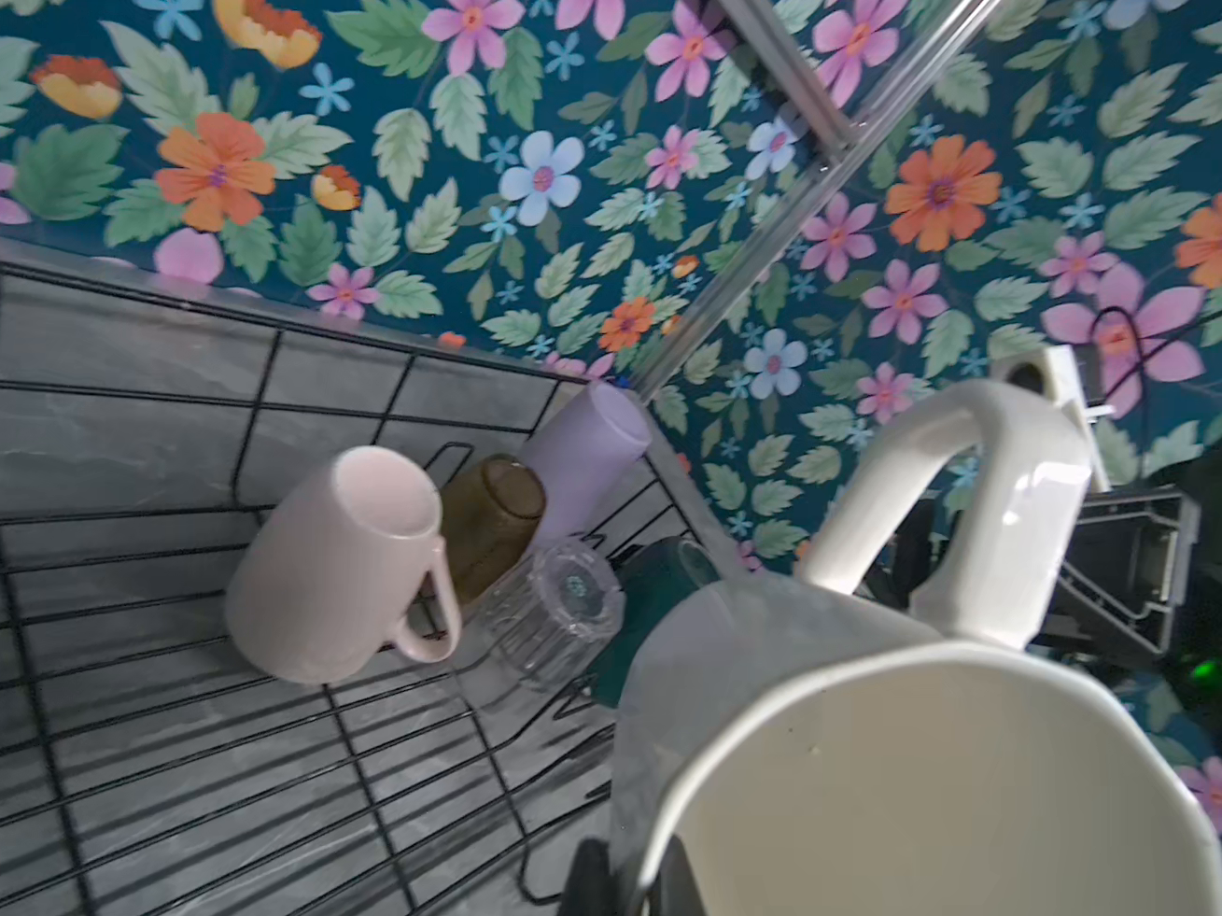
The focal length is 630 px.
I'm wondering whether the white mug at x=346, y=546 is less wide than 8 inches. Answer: Yes
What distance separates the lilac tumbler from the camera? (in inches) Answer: Roughly 17.4 inches
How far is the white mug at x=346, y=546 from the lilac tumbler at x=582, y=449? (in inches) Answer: Roughly 7.7 inches
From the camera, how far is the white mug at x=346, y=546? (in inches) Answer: Roughly 10.9 inches
